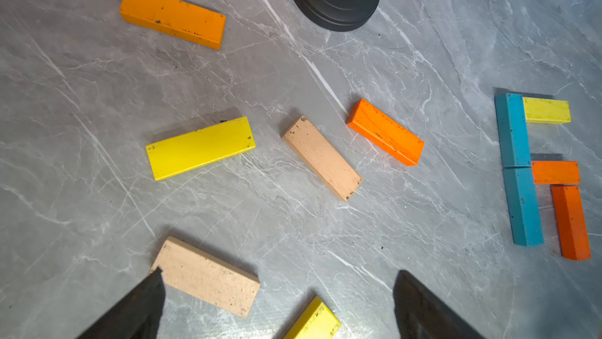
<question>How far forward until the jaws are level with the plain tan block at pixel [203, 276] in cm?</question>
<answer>6.9</answer>
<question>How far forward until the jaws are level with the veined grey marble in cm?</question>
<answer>14.1</answer>
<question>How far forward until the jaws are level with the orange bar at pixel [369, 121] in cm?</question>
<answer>17.6</answer>
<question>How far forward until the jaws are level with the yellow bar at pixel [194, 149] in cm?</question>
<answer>12.1</answer>
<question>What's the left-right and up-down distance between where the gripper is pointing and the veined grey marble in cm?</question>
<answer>17.7 to the left / 4.3 up</answer>
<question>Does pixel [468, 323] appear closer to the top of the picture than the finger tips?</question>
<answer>no</answer>
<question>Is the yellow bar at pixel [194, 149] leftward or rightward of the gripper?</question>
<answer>left</answer>
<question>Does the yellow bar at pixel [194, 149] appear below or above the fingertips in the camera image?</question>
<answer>above</answer>
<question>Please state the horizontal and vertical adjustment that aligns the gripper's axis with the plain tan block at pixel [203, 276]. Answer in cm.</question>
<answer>6.5 to the left / 8.8 down</answer>
